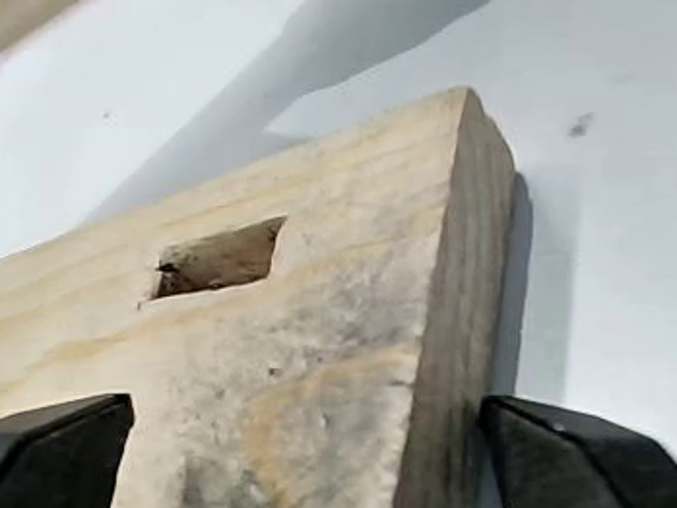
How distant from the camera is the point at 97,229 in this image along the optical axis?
0.534 ft

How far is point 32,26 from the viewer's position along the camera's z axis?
0.186 metres

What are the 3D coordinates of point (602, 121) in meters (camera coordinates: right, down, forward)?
(0.052, -0.025, 0.130)

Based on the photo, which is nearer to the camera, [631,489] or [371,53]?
[631,489]

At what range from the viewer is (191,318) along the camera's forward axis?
117 mm

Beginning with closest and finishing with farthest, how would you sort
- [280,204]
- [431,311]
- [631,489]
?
[631,489]
[431,311]
[280,204]

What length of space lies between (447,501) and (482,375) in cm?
2.6

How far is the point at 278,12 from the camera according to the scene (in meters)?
0.247

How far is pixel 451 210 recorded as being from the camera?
10.4cm

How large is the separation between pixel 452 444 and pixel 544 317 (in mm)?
33

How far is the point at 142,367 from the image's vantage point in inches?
4.57

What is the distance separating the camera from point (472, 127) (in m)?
0.116

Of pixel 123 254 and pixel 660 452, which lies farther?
pixel 123 254

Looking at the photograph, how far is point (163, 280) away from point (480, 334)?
0.234 ft

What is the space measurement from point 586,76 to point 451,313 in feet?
0.229

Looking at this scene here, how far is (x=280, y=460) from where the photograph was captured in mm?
88

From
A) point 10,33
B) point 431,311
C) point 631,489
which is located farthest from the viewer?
point 10,33

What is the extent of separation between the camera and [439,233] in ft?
0.330

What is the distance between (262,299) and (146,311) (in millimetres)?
35

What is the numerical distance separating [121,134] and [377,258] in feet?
0.689

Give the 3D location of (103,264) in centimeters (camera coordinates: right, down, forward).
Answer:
(-6.1, 0.3, 15.0)

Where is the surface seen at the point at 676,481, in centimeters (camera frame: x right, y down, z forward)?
(3.6, 2.4, 6.1)

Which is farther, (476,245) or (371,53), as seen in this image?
(371,53)
